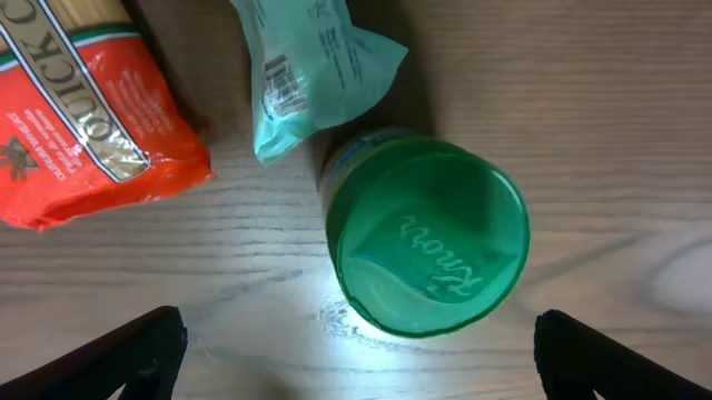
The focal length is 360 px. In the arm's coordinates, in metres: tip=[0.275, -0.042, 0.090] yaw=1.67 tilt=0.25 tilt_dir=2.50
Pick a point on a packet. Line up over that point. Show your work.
Packet: pixel (325, 62)
Going straight down, the gripper lands at: (344, 291)
Error right in the picture ≈ -0.002 m
Error up in the picture ≈ 0.071 m
Picture right, in the arm's axes = (cos(yaw), sin(yaw)) = (cos(1.67), sin(1.67)) = (-0.099, 0.995)
Picture up, in the arm's axes = (-sin(yaw), cos(yaw)) = (-0.995, -0.099)
Move = error right × picture right + error up × picture up = -0.002 × (-0.099, 0.995) + 0.071 × (-0.995, -0.099) = (-0.070, -0.009) m
Target = tip + move = (0.275, -0.042) + (-0.070, -0.009) = (0.205, -0.051) m
Distance to move = √((-0.070)² + (-0.009)²) = 0.071 m
Lined up to begin with (within 0.02 m)? 0.071 ≥ 0.02, so no
